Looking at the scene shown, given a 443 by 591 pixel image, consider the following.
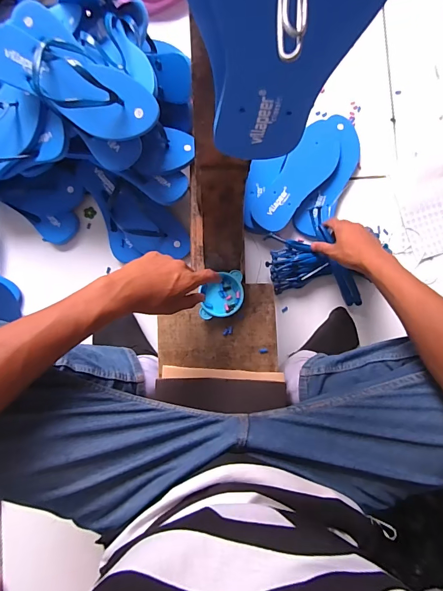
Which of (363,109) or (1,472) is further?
(363,109)

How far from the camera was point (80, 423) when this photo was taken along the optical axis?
1.268 feet

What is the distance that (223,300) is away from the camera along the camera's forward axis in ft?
1.97

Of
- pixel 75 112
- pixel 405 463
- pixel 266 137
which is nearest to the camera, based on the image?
pixel 266 137

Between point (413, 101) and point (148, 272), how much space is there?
662 millimetres

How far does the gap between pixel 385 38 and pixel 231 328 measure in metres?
0.67

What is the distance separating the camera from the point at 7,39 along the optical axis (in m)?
0.50

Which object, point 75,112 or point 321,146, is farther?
point 321,146

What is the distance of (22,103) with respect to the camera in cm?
55.4

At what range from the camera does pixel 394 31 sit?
73.9 centimetres

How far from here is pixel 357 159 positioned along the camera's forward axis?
0.71 metres

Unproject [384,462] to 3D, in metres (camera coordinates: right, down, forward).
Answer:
(0.181, 0.185, 0.405)

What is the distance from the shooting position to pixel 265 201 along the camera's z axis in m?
0.68

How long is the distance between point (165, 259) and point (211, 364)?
20.9 centimetres

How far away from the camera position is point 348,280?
666 millimetres

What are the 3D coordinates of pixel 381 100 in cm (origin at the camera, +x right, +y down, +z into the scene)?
(32.0, -39.1, 73.1)

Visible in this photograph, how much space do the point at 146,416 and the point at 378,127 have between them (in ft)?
2.26

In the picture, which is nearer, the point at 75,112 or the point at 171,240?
the point at 75,112

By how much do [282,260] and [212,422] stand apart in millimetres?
341

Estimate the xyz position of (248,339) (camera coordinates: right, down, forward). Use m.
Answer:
(0.044, 0.073, 0.601)

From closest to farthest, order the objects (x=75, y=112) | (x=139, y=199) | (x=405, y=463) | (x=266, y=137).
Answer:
(x=266, y=137) → (x=405, y=463) → (x=75, y=112) → (x=139, y=199)

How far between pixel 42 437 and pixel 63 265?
0.51 m

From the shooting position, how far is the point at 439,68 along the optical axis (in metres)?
0.74
